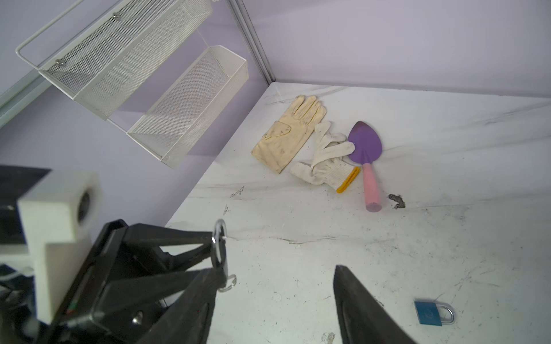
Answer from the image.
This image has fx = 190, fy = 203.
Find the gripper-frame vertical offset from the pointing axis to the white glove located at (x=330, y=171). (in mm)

It's 119 millimeters down.

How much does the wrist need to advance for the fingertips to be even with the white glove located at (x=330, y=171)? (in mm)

325 millimeters in the pointing direction.

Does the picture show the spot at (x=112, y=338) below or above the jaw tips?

The spot at (x=112, y=338) appears below the jaw tips in the picture.

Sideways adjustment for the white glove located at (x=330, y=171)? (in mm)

I'd say 136 millimeters right.

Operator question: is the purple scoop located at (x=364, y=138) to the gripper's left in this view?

No

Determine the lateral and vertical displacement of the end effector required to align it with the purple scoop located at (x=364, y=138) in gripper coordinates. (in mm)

It's 216 millimeters right and 57 millimeters down.

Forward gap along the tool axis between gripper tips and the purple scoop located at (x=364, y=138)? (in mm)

Estimated 359 millimeters.

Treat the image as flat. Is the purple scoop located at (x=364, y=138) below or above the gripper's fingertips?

In the image, the purple scoop located at (x=364, y=138) is above the gripper's fingertips.

